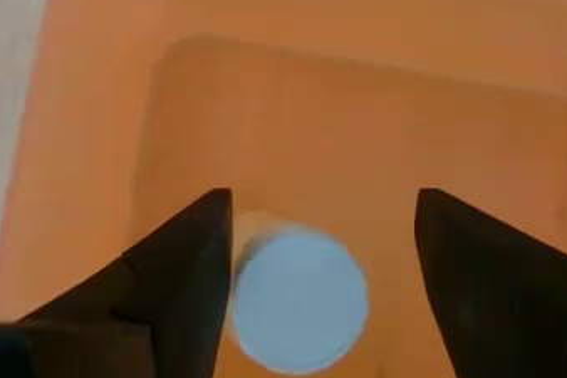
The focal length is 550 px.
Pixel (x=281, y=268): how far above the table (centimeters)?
7.5 cm
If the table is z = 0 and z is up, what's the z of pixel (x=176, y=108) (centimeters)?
0.0 cm
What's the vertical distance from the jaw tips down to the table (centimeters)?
6.1 cm
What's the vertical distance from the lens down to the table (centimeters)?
17.1 cm
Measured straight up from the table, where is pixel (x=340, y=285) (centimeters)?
7.5 cm
